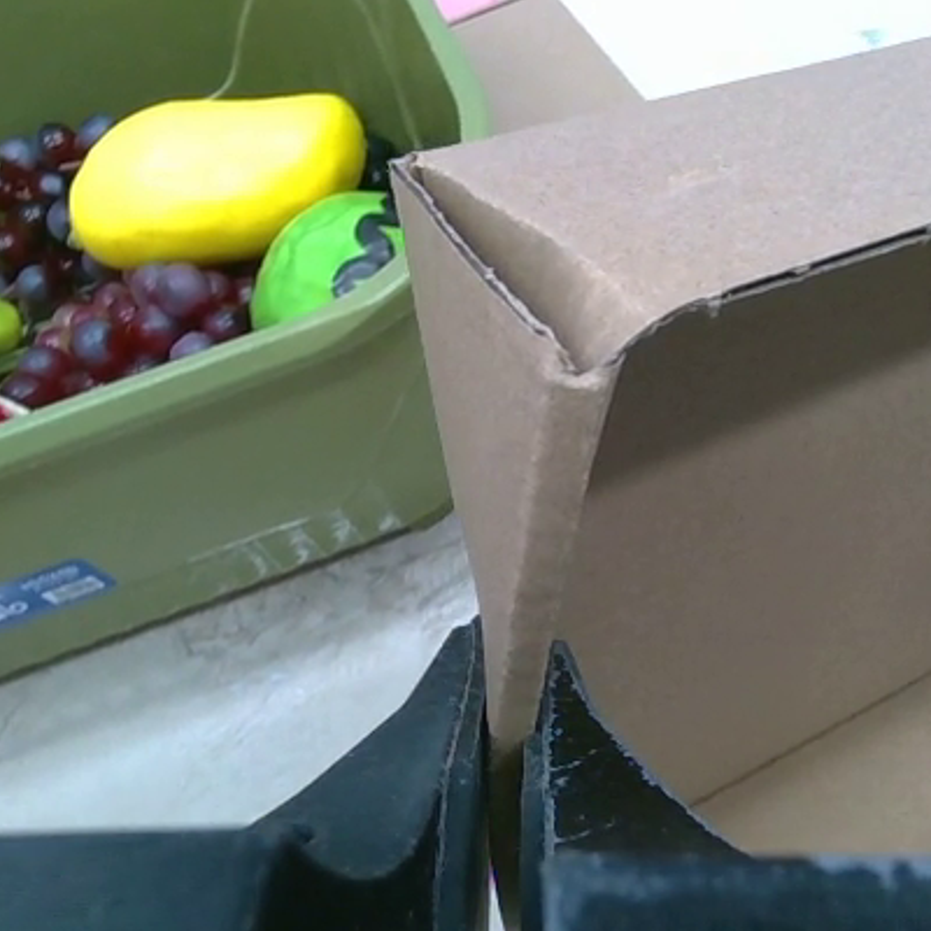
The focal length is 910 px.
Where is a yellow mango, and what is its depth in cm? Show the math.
Pixel: (199, 182)
Edge pixels: (74, 188), (360, 173)
Apparent size = √((360 - 74)² + (188 - 173)²) = 286 px
Physical size ≈ 10.9 cm
Distance = focal length × physical size / apparent size = 910 × 10.9 / 286 = 34.7 cm
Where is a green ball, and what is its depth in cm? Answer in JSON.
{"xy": [345, 236], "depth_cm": 29.5}
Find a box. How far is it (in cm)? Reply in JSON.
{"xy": [866, 380], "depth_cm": 19.5}
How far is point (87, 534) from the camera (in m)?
0.29
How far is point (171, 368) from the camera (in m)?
0.23
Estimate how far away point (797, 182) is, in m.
0.10
